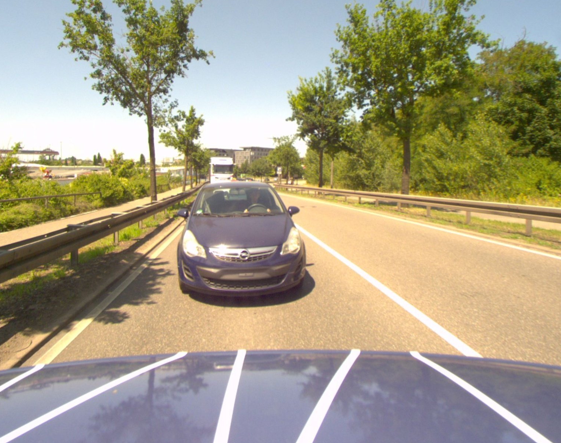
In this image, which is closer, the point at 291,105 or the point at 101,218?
the point at 101,218

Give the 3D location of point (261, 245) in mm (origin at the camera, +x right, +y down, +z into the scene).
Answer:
(-253, 287, 4230)

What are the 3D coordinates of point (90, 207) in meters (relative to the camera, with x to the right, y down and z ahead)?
(-8.53, -0.64, 14.26)

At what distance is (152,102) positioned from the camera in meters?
13.2

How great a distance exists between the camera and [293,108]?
2595 cm

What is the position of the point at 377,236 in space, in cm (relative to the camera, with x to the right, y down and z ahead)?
(254, 35, 947)

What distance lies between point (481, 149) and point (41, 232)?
2189 cm

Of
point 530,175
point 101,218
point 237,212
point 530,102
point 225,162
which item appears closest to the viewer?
point 237,212

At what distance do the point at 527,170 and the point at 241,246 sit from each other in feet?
79.0

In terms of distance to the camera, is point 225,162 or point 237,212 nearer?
point 237,212

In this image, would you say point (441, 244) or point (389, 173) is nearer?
point (441, 244)

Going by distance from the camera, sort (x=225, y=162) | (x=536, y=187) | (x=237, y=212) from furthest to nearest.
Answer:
(x=225, y=162) > (x=536, y=187) > (x=237, y=212)

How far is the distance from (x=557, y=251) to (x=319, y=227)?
5.69 meters

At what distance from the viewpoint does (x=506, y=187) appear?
19225 millimetres

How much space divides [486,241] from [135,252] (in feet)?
26.0

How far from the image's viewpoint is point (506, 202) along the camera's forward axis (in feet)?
52.7

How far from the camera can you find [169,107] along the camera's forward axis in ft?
43.1

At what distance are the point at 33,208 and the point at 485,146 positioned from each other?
21.6 m

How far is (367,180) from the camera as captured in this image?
103 ft

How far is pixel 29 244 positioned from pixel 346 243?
25.4 ft

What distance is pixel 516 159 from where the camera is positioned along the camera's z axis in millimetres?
22473

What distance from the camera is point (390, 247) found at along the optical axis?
8021 mm

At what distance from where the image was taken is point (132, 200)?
2037cm
